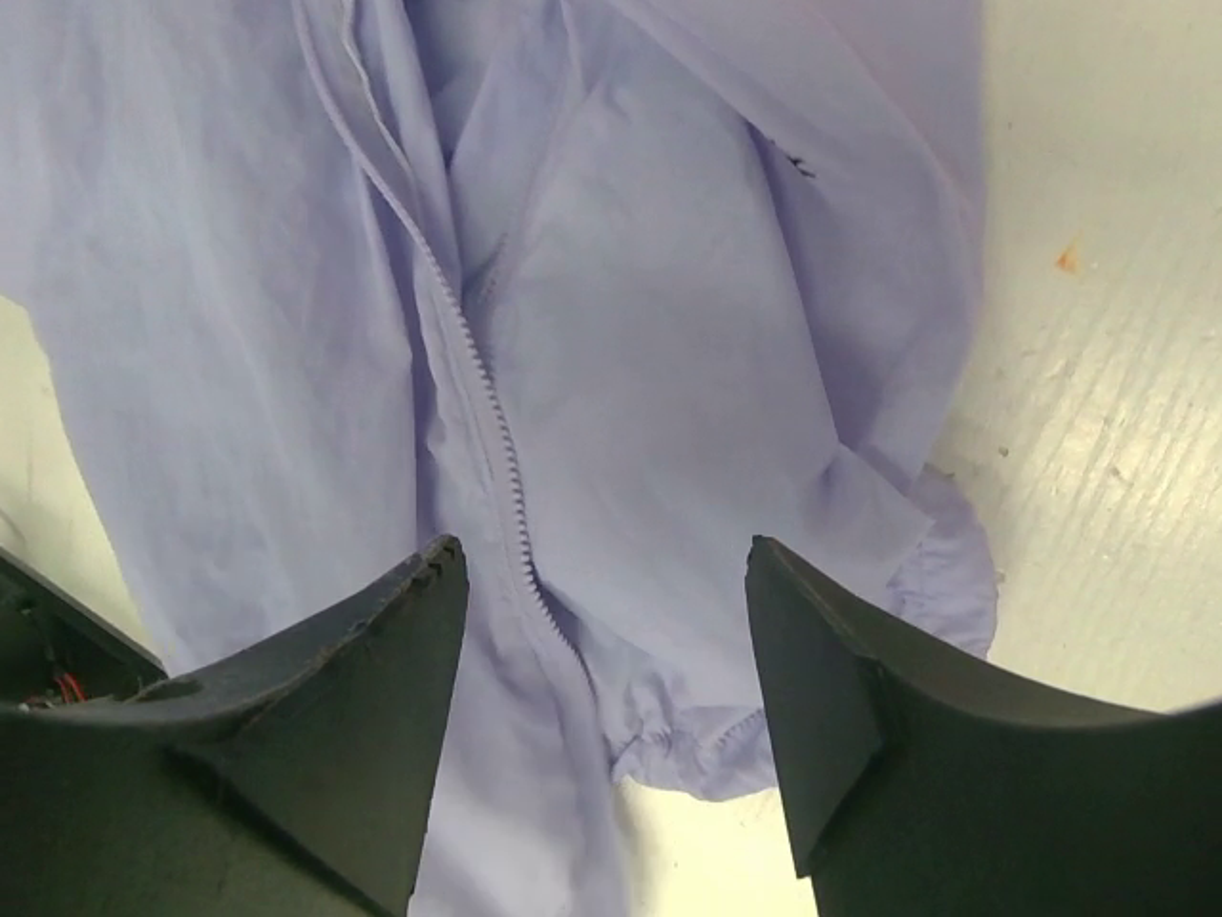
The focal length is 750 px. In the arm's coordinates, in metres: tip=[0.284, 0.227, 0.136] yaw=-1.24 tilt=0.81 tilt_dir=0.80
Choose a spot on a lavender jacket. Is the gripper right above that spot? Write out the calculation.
Lavender jacket: at (650, 344)
Where the gripper would land: (721, 481)
Gap right in the image: about -0.022 m
Gap up in the image: about 0.039 m
Image right, in the arm's axes = (cos(yaw), sin(yaw)) = (cos(-1.24), sin(-1.24)) = (0.325, -0.946)
Image up, in the arm's axes = (-sin(yaw), cos(yaw)) = (0.946, 0.325)
Move = gap right * image right + gap up * image up = -0.022 * (0.325, -0.946) + 0.039 * (0.946, 0.325) = (0.030, 0.033) m
Goal = tip + move = (0.284, 0.227) + (0.030, 0.033) = (0.314, 0.260) m
Length of the move = sqrt(0.030^2 + 0.033^2) = 0.045 m
Lined up (within 0.02 m)? 0.045 >= 0.02, so no
